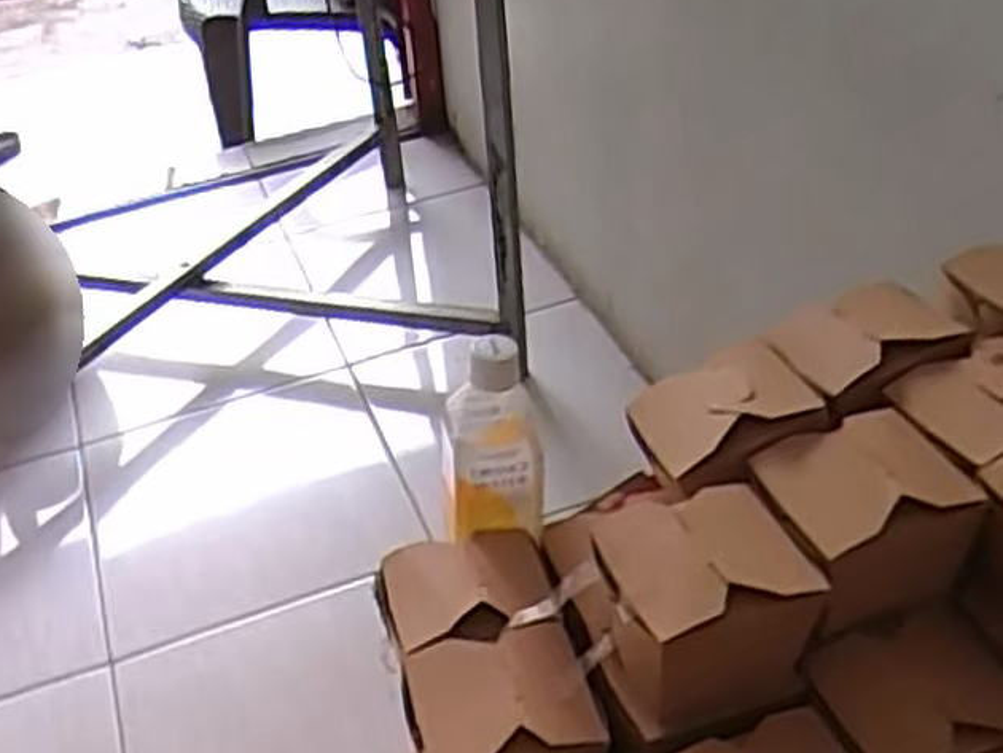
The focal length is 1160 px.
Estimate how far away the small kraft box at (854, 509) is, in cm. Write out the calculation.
Endpoints: (799, 545), (963, 472)
True span ≈ 10.1 cm
Span in pixels = √((963 - 799)² + (545 - 472)²) = 180 px
Distance = focal length × true span / span in pixels = 1160 × 10.1 / 180 = 65.1 cm
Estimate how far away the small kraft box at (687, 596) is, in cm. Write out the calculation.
Endpoints: (642, 496), (737, 717)
True span ≈ 13.1 cm
Span in pixels = √((737 - 642)² + (717 - 496)²) = 241 px
Distance = focal length × true span / span in pixels = 1160 × 13.1 / 241 = 63.1 cm
